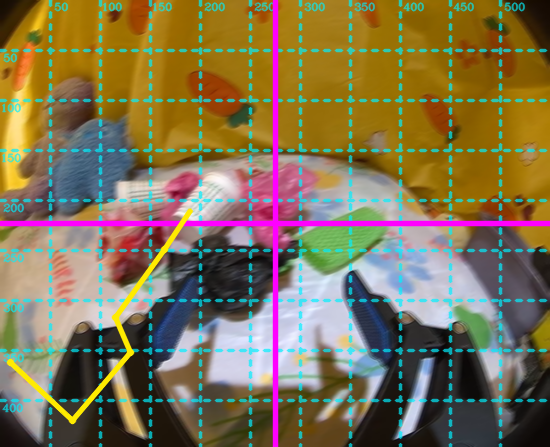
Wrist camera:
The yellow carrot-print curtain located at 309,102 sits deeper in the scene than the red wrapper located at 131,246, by 18 cm.
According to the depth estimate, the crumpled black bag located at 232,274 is 15 cm from the camera.
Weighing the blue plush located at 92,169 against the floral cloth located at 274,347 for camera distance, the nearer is the floral cloth.
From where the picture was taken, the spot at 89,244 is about 22 cm away.
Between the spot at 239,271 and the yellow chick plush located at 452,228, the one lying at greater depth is the yellow chick plush located at 452,228.
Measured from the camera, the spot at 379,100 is 32 cm away.
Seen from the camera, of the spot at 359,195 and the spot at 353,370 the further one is the spot at 359,195.
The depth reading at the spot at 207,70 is 33 cm.
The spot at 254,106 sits 40 cm from the camera.
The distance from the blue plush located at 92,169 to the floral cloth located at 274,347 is 39 cm.
